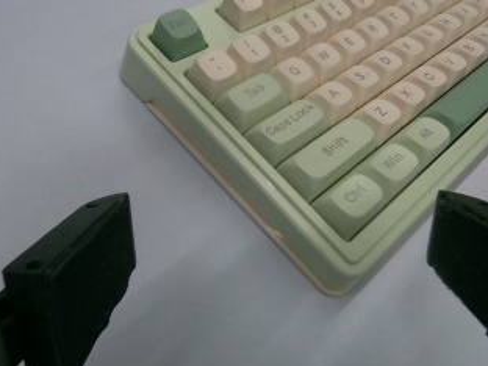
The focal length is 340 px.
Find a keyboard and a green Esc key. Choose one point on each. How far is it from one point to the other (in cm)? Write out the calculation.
Keyboard: at (337, 102), depth ≈ 14.1 cm
Green Esc key: at (177, 38), depth ≈ 14.2 cm
Gap in the image plane ≈ 7.2 cm
Depth gap = 14.2 - 14.1 = 0.1 cm
Straight-line distance = sqrt(gap in the image plane^2 + depth gap^2) = sqrt(7.2^2 + 0.1^2) = 7.2 cm
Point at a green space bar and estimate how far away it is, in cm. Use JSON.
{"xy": [459, 108], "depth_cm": 14.9}
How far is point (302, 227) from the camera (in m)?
0.119
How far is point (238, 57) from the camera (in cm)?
14.5
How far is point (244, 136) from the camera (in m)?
0.134
